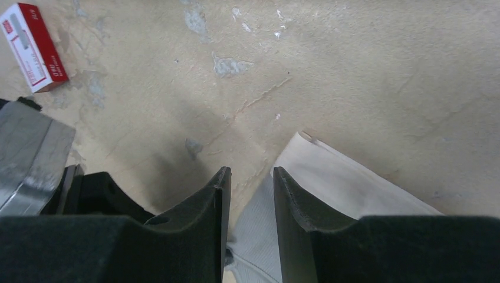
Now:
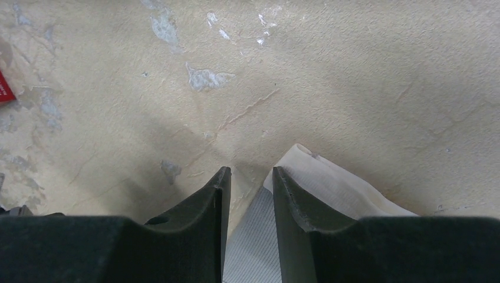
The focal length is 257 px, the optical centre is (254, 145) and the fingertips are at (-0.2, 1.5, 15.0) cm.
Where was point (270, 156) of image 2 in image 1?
[281, 139]
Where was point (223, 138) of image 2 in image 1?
[240, 120]
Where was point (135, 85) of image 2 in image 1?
[168, 70]
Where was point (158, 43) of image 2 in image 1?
[190, 34]
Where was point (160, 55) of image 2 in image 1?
[190, 45]
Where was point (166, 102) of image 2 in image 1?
[193, 86]
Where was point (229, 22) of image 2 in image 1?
[251, 17]
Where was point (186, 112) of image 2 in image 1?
[210, 95]
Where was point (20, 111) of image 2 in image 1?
[72, 91]
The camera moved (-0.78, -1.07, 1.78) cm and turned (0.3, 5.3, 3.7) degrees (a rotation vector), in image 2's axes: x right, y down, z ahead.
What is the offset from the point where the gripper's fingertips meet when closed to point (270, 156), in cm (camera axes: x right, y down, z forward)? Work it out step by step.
Match in image 1: (281, 139)
Lens distortion: small
With the camera's turn undone = (281, 139) rotated by (-0.3, -5.3, -3.7) degrees = (257, 139)
Disparity in y = 139 - 156 = -17 px
Pixels from centre = 139 - 145 = -6 px
Depth = (focal length · move down - pixels from centre · move ahead) / disparity = (257 · (-1.07) - (-6) · 1.78) / (-17) = (-274.99 - (-10.68)) / (-17) = -264.31 / (-17) = 15.5 cm
Right of the camera = (x - centre x) · depth / focal length = (270 - 254) · 15.5 / 257 = 1.0 cm
Down from the camera = (y - centre y) · depth / focal length = (156 - 145) · 15.5 / 257 = 0.7 cm
Offset = (right, down, depth) - fingertips = (1.0, 0.7, 15.5) - (-0.2, 1.5, 15.0) = (1.2, -0.8, 0.5) cm
Between the fingers? maybe
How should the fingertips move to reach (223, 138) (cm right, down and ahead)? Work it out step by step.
Match in image 1: (240, 120)
Lens distortion: small
With the camera's turn undone = (240, 120) rotated by (-0.3, -5.3, -3.7) degrees = (214, 123)
Disparity in y = 123 - 138 = -15 px
Pixels from centre = 123 - 145 = -22 px
Depth = (focal length · move down - pixels from centre · move ahead) / disparity = (257 · (-1.07) - (-22) · 1.78) / (-15) = (-274.99 - (-39.16)) / (-15) = -235.83 / (-15) = 15.7 cm
Right of the camera = (x - centre x) · depth / focal length = (223 - 254) · 15.7 / 257 = -1.9 cm
Down from the camera = (y - centre y) · depth / focal length = (138 - 145) · 15.7 / 257 = -0.4 cm
Offset = (right, down, depth) - fingertips = (-1.9, -0.4, 15.7) - (-0.2, 1.5, 15.0) = (-1.7, -1.9, 0.7) cm
Between the fingers? no
